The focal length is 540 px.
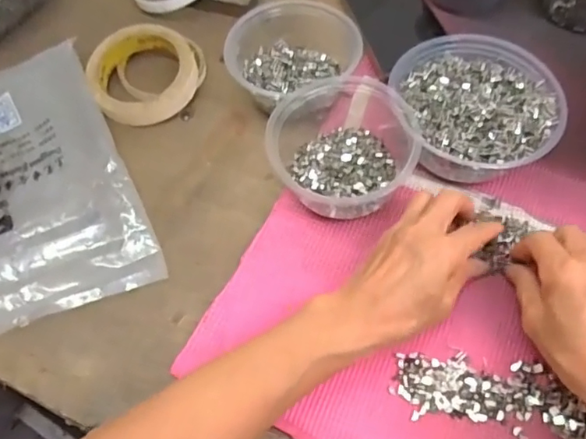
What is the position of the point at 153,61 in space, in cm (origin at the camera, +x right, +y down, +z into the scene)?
(-13.9, -15.9, 56.1)

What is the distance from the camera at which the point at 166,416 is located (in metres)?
0.30

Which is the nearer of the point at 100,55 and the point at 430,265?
the point at 430,265

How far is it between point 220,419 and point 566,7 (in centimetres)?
48.8

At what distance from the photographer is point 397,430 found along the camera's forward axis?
354 millimetres

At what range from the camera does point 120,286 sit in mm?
420

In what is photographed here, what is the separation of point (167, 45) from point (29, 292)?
0.855ft

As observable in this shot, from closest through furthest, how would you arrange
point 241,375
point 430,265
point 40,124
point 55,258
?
point 241,375, point 430,265, point 55,258, point 40,124

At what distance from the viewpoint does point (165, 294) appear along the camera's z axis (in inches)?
16.65

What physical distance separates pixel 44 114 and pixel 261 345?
316mm

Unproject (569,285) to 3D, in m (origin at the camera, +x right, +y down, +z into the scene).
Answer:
(0.170, 0.041, 0.321)

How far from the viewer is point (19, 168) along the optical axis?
0.49 meters

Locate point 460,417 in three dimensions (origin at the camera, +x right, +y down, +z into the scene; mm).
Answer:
(115, 135, 356)

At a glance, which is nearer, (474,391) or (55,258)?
(474,391)

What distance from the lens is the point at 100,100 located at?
494 mm

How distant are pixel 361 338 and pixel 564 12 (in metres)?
0.40

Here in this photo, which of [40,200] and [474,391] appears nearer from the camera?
[474,391]

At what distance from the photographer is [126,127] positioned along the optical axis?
1.610 ft

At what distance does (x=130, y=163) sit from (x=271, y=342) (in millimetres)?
227

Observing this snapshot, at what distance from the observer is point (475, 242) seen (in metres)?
0.38

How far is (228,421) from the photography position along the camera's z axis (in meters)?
0.31

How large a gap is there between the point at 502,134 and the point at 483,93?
4.5cm

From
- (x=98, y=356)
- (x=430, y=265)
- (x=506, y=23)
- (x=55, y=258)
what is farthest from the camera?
(x=506, y=23)
